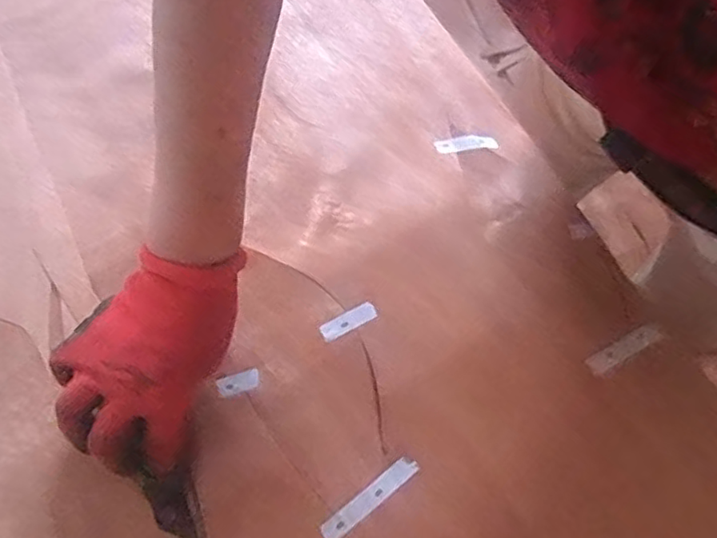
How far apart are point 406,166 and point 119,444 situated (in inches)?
11.92

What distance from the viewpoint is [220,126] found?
374mm

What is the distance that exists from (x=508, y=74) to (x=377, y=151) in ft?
3.45

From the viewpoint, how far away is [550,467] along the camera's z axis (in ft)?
1.48

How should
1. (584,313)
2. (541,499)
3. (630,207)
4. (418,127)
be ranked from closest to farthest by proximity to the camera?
(541,499)
(584,313)
(418,127)
(630,207)

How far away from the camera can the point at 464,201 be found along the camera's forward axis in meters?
0.52

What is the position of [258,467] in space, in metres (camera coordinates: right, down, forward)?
(-0.070, 0.137, 0.441)

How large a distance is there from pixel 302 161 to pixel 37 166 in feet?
0.73

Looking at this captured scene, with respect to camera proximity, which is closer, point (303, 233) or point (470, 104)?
point (303, 233)

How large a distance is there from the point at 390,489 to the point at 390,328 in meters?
0.11

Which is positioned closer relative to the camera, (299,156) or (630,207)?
(299,156)

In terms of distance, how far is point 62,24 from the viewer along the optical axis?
22.10 inches

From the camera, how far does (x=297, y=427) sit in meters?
0.45

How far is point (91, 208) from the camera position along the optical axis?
49.7 cm

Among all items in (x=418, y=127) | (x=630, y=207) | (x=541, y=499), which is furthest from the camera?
(x=630, y=207)

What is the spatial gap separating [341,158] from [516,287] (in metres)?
0.17

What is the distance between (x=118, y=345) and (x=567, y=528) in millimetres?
318

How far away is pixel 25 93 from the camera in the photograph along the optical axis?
0.53 meters

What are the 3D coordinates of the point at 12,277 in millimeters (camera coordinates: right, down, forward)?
(-271, 7, 478)

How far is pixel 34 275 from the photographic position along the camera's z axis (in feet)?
1.57

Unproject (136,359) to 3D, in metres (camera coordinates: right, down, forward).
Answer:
(-0.136, 0.055, 0.380)

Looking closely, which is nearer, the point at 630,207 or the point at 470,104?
the point at 470,104

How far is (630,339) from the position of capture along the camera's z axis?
491mm
